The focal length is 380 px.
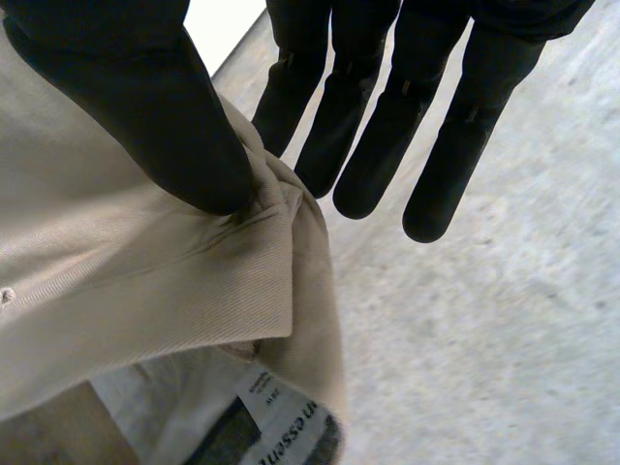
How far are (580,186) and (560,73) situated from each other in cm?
20.5

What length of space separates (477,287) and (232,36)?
80.1cm

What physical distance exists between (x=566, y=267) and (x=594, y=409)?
0.207 metres

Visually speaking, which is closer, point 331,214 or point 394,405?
point 394,405

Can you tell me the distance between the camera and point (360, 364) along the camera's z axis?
27.11 inches

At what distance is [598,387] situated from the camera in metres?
0.553

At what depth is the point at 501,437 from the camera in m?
0.585

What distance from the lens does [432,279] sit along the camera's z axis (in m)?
0.674

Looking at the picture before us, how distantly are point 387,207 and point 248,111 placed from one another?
1.385ft

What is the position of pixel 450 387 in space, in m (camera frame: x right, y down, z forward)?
(0.238, 0.260, 0.626)

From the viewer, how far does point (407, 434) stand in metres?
0.636

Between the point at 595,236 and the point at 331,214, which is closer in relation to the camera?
the point at 595,236

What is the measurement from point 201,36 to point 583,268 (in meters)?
0.907

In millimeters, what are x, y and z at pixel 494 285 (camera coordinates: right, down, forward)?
(313, 93, 633)

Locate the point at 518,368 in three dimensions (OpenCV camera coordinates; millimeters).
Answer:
(334, 219, 596)

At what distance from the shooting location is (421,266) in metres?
0.685

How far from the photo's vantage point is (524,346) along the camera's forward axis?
59.9cm

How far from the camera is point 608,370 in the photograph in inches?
21.75

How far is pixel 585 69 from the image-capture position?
0.639m

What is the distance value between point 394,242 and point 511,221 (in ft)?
0.657

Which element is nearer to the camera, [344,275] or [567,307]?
[567,307]
